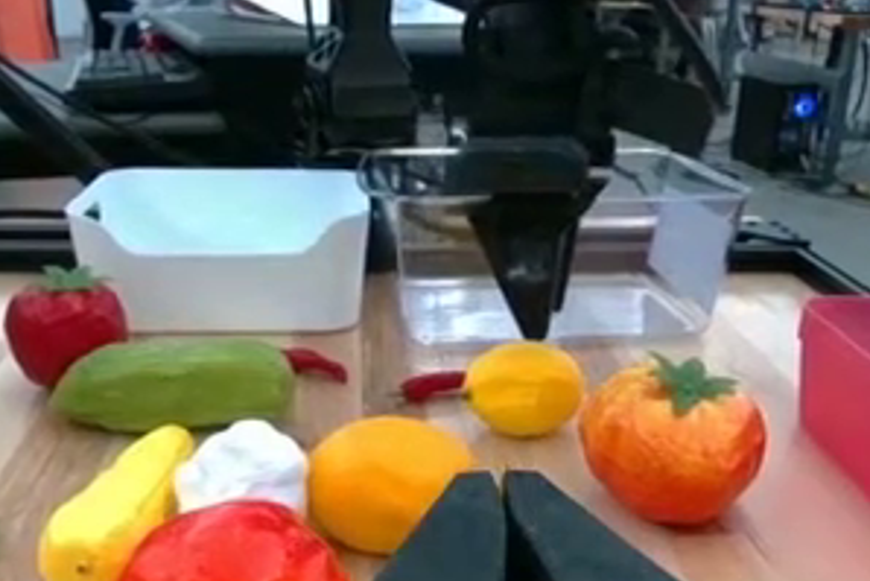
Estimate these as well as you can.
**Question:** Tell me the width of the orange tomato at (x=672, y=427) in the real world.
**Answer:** 7.5 cm or so.

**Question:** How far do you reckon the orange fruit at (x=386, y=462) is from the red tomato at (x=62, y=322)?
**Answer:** About 22.4 cm, straight-line.

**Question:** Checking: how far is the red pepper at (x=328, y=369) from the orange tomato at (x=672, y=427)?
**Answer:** Somewhere around 22.9 cm.

